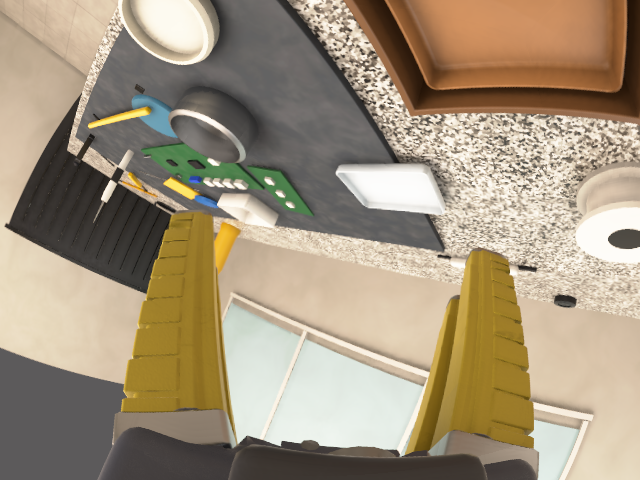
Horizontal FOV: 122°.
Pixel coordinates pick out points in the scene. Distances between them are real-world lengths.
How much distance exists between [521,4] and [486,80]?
7.8 centimetres

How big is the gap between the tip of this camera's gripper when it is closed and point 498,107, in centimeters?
19.3

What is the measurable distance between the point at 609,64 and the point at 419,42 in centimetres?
17.4

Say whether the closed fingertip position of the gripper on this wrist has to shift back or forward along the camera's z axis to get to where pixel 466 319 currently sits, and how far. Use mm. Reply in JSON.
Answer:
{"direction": "back", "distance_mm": 57}

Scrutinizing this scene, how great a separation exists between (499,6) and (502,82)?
0.219 ft

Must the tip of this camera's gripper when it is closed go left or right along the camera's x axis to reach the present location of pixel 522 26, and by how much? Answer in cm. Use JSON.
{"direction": "right", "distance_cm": 15.2}

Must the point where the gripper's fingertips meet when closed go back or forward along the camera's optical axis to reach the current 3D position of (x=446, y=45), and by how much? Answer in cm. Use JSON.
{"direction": "forward", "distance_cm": 6.7}

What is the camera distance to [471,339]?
0.080m

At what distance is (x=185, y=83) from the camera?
40.1 cm

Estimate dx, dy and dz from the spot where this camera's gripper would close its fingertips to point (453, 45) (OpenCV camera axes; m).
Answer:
(0.109, -0.186, 0.064)

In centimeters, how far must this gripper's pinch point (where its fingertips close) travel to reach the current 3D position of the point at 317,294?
198.3

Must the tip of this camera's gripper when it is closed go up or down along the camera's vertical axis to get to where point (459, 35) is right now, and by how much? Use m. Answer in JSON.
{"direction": "up", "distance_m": 0.189}

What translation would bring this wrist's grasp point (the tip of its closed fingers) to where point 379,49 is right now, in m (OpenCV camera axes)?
(0.037, -0.163, 0.054)

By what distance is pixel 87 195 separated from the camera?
1.855 m

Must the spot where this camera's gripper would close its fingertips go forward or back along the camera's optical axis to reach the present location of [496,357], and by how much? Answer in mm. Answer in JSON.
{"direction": "back", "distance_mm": 74}

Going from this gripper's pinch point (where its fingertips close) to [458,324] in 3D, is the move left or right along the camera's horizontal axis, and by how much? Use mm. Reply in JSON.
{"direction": "right", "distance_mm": 41}

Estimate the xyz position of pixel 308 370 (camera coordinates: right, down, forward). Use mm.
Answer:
(-76, 857, 1848)

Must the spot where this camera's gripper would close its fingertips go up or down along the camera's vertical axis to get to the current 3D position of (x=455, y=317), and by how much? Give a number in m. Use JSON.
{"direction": "down", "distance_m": 0.025}

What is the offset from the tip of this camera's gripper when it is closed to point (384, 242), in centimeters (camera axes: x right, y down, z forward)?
(16.1, -0.6, 63.5)

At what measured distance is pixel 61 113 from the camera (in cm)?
178.1
